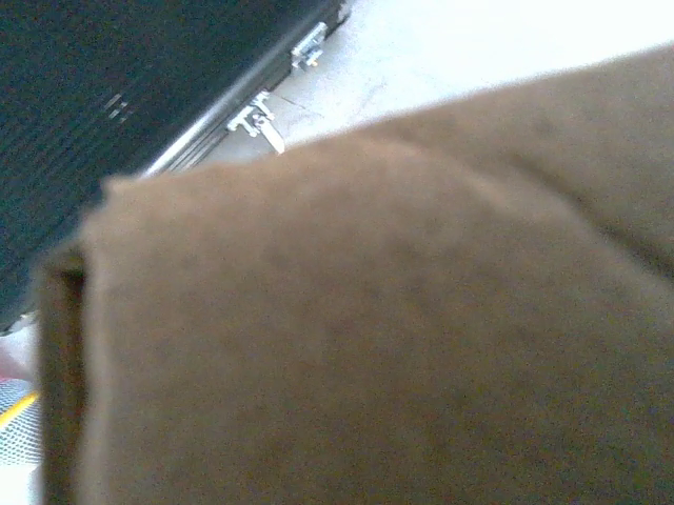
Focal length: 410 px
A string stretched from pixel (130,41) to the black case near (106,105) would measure 3.4 cm.
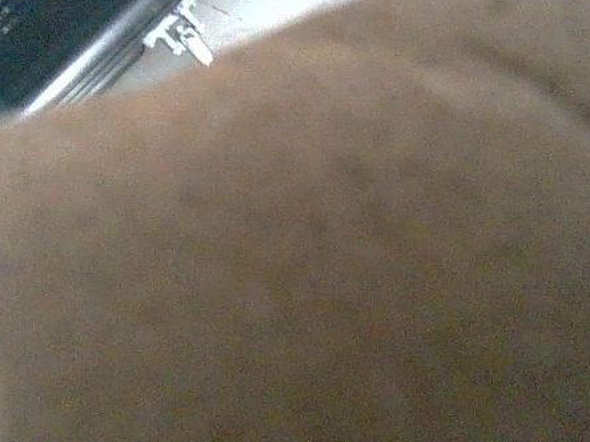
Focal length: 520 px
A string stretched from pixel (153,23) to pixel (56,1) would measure 4.2 cm.
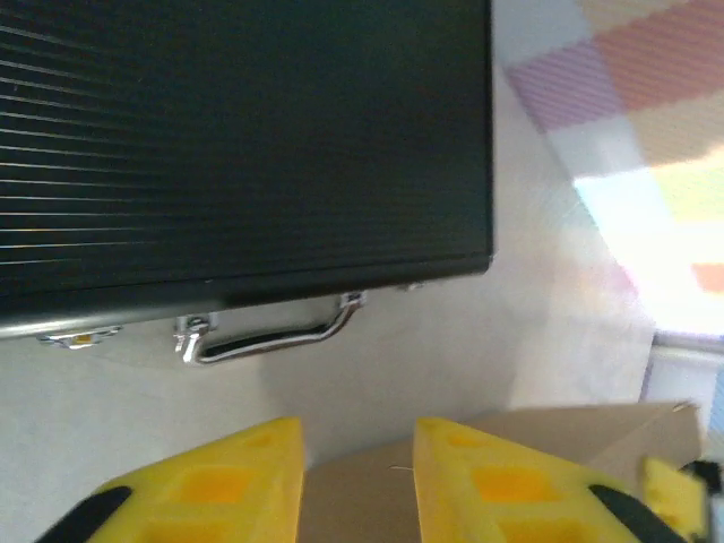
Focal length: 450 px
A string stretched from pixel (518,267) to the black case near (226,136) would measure 34.5 cm.
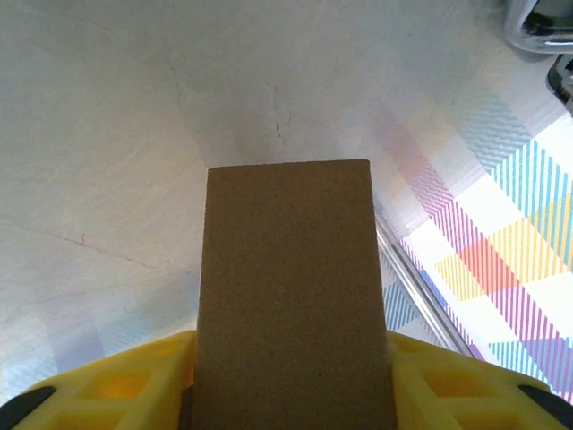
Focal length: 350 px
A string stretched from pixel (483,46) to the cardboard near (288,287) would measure 13.6 cm.
